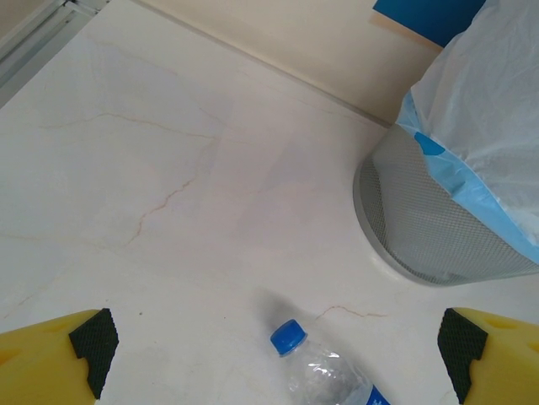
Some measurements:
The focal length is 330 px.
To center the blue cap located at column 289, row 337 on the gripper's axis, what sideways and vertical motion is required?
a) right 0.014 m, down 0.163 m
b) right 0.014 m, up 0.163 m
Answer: a
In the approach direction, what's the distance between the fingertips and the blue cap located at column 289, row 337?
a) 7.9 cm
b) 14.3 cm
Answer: b
